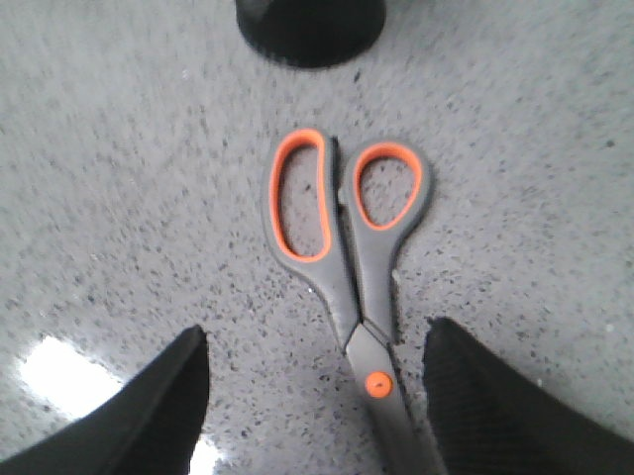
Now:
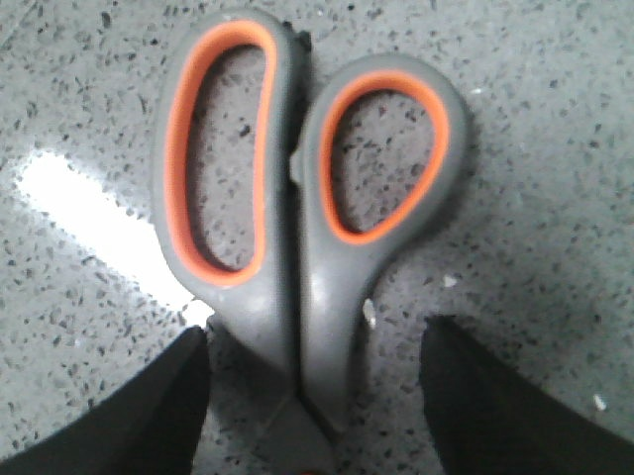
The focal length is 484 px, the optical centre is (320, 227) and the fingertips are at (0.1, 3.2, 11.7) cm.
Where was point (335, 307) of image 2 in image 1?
[375, 268]
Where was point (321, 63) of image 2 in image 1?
[345, 150]
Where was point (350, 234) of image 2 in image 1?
[377, 226]
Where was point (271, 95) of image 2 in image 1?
[323, 162]
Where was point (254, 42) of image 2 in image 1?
[309, 140]
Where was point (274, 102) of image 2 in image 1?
[326, 165]
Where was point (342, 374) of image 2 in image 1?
[387, 308]
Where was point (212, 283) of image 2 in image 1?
[301, 261]
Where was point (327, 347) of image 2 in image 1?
[375, 292]
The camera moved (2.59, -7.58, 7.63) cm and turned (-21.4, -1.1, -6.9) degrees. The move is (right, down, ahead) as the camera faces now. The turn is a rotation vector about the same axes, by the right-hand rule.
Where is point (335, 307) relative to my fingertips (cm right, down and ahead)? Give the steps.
Match in image 1: (375, 268)
Lens distortion: small
With the camera's turn undone = (375, 268) rotated by (21.4, 1.1, 6.9) degrees = (392, 91)
Shift in y = 91 - 307 = -216 px
Pixels from centre = 91 - 227 = -136 px
Depth = (focal length · move down - pixels from centre · move ahead) / shift = (484 · (-7.58) - (-136) · 7.63) / (-216) = (-3668.72 - (-1037.68)) / (-216) = -2631.04 / (-216) = 12.2 cm
Right of the camera = (x - centre x) · depth / focal length = (335 - 320) · 12.2 / 484 = 0.4 cm
Down from the camera = (y - centre y) · depth / focal length = (307 - 227) · 12.2 / 484 = 2.0 cm
From the fingertips = (right, down, depth) - fingertips = (0.4, 2.0, 12.2) - (0.1, 3.2, 11.7) = (0.3, -1.2, 0.5) cm
If I closed now, would that point be between the fingertips? maybe
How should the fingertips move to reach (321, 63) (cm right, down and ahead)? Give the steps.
Match in image 1: (345, 150)
Lens distortion: small
With the camera's turn undone = (345, 150) rotated by (21.4, 1.1, 6.9) degrees = (381, -52)
Shift in y = -52 - 63 = -115 px
Pixels from centre = -52 - 227 = -279 px
Depth = (focal length · move down - pixels from centre · move ahead) / shift = (484 · (-7.58) - (-279) · 7.63) / (-115) = (-3668.72 - (-2128.77)) / (-115) = -1539.95 / (-115) = 13.4 cm
Right of the camera = (x - centre x) · depth / focal length = (321 - 320) · 13.4 / 484 = 0.0 cm
Down from the camera = (y - centre y) · depth / focal length = (63 - 227) · 13.4 / 484 = -4.5 cm
From the fingertips = (right, down, depth) - fingertips = (0.0, -4.5, 13.4) - (0.1, 3.2, 11.7) = (-0.1, -7.7, 1.7) cm
If I closed now, would that point be between the fingertips? no
